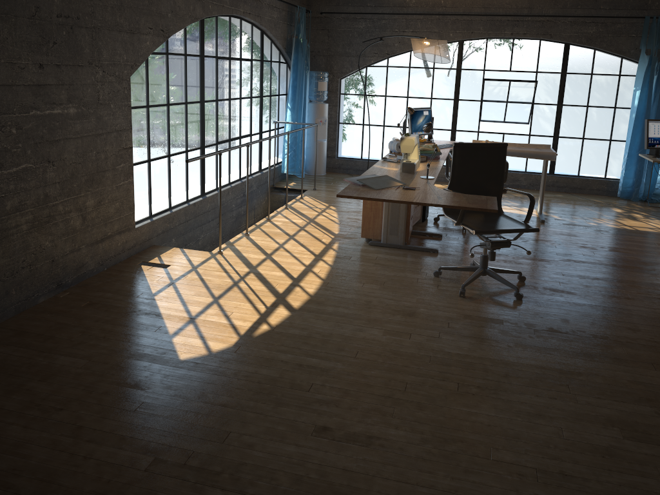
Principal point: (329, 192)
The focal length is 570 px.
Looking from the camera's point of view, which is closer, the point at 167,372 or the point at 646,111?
the point at 167,372

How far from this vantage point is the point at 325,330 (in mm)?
3321

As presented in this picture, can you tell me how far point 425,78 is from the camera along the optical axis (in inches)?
891

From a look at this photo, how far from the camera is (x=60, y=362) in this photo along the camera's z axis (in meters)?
2.85

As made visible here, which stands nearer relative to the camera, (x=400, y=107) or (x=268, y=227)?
(x=268, y=227)

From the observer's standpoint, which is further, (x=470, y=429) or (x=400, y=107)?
(x=400, y=107)

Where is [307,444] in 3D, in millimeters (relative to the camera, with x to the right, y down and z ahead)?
(-90, 1021, 2302)

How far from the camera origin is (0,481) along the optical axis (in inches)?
80.0

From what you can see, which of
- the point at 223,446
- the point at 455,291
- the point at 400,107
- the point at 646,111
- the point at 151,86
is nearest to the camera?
the point at 223,446

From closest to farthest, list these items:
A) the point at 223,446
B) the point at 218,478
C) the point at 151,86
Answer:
the point at 218,478
the point at 223,446
the point at 151,86

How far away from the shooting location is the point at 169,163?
5.00 metres

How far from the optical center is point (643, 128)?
7.14 meters

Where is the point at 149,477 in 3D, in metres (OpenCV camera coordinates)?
(-0.66, 1.04, 2.08)

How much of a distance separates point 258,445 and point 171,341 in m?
1.03

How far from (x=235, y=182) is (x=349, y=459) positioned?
14.7 feet

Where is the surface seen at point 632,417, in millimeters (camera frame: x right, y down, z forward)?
(1373, 1021, 2580)

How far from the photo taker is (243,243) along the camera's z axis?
4.89 m

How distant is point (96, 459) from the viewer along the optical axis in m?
2.16

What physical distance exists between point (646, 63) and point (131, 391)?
278 inches

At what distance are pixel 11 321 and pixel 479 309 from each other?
9.31 feet

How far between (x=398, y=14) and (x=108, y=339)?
5999 mm

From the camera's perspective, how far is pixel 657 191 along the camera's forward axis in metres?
7.31

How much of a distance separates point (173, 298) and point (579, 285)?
291cm
